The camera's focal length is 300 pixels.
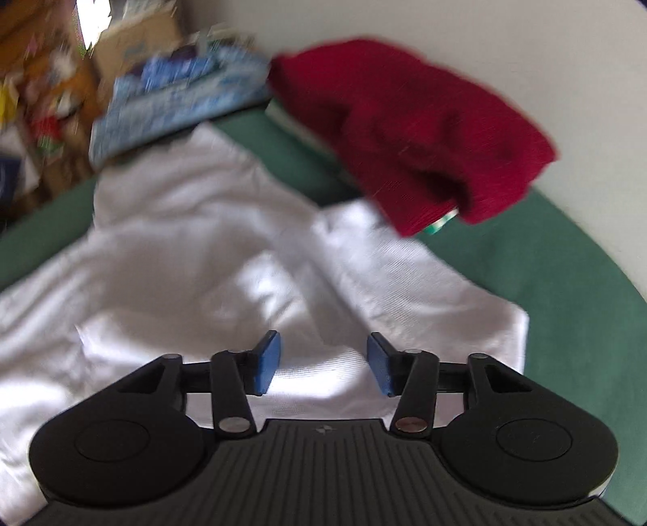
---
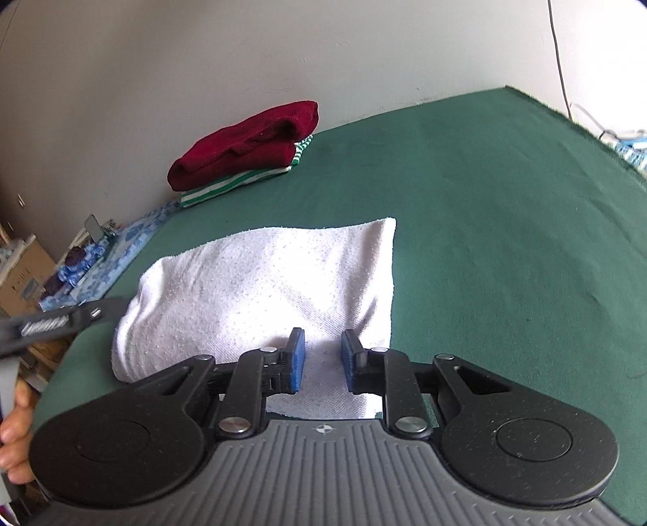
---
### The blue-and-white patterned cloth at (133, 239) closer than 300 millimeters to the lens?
no

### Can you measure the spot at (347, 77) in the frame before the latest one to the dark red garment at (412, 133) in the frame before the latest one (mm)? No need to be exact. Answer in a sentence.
The distance separating the spot at (347, 77) in the frame before the latest one and the dark red garment at (412, 133) in the frame before the latest one is roughly 129 millimeters.

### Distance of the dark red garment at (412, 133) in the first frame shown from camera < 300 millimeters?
yes

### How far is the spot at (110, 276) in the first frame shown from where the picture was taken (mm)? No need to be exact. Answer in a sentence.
Seen from the camera, the spot at (110, 276) in the first frame shown lies at a depth of 216 millimeters.

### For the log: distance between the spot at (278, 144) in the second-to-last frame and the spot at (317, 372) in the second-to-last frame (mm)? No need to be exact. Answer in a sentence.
The actual distance between the spot at (278, 144) in the second-to-last frame and the spot at (317, 372) in the second-to-last frame is close to 266 millimeters.

